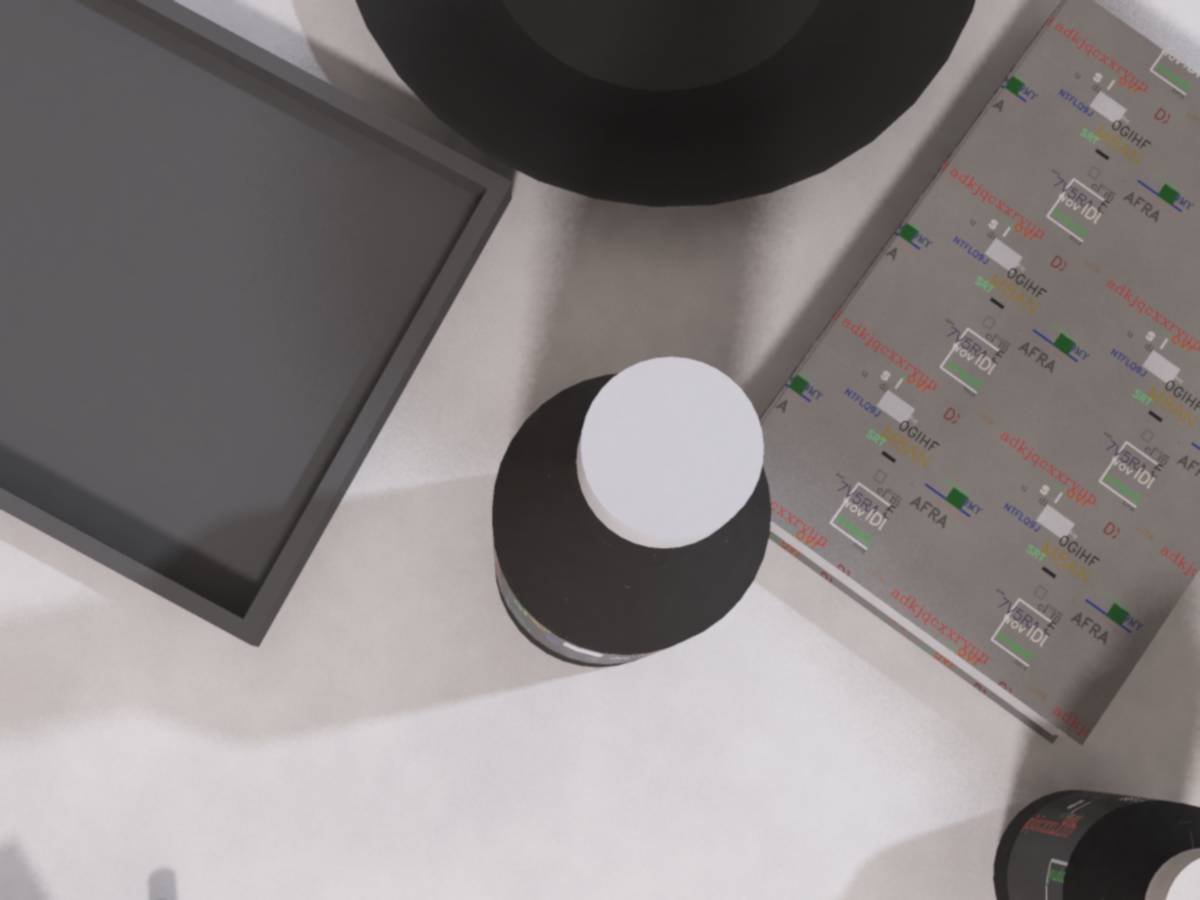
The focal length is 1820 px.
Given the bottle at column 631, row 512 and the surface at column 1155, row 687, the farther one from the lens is the surface at column 1155, row 687.
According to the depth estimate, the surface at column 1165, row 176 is 0.522 m from the camera.
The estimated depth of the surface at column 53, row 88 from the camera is 0.533 m.
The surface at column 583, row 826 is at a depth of 0.514 m.
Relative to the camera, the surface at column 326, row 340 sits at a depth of 0.527 m.
